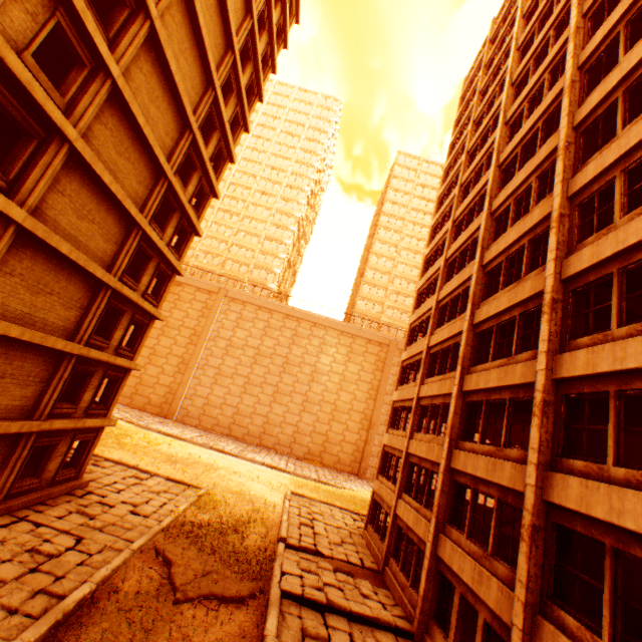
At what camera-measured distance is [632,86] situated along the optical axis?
923 cm

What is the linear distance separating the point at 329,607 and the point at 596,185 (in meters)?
16.0

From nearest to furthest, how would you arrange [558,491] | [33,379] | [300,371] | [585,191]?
[558,491], [585,191], [33,379], [300,371]

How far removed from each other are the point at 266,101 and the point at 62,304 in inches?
2800

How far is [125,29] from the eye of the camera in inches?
444

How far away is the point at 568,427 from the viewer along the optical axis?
834 cm

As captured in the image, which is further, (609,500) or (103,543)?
(103,543)

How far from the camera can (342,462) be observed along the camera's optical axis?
1587 inches

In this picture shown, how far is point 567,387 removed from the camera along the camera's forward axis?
8.20 m

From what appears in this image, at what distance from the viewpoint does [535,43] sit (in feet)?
55.1

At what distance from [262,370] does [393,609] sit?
1280 inches

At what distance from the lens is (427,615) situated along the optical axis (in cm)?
1120

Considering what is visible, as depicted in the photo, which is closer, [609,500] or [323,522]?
[609,500]

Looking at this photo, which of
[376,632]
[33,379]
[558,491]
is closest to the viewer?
[558,491]

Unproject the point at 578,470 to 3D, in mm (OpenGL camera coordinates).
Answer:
(5774, -3365, -7203)

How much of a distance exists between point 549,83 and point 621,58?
521cm

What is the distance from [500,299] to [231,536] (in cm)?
1635

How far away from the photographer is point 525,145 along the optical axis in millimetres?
14859

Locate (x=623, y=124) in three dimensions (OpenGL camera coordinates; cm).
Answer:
(857, 556, -909)

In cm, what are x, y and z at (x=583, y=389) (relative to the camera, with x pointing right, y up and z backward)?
(630, -165, -771)

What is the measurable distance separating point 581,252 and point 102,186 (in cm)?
1619

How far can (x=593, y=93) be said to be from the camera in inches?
417

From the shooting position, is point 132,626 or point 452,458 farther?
point 452,458
